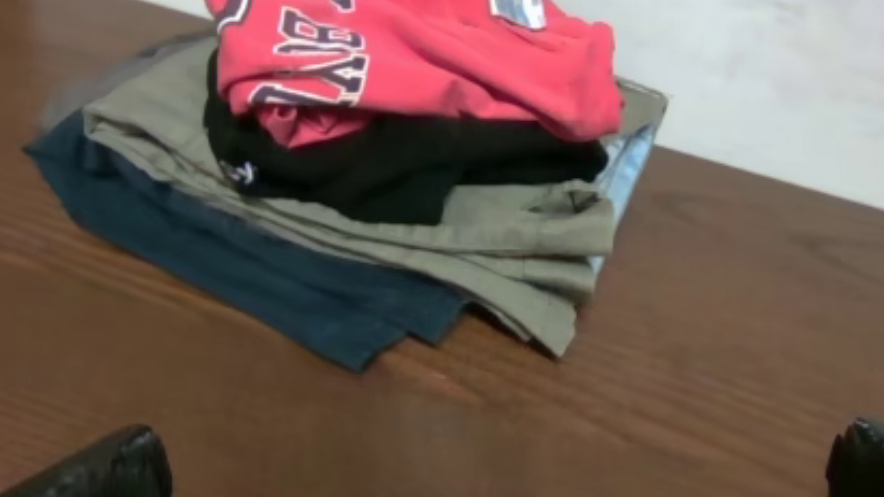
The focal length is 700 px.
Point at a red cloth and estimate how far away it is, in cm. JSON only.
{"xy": [360, 29], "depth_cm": 35.6}
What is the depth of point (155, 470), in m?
0.09
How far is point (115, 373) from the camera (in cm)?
29.2
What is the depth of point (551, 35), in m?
0.40
